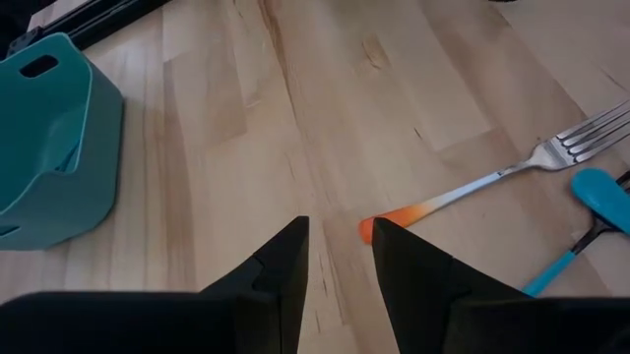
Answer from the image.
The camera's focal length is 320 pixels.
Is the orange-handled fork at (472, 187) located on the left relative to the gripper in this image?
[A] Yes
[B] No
B
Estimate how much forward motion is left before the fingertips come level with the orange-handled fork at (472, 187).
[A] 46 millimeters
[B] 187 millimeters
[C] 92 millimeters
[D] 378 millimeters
C
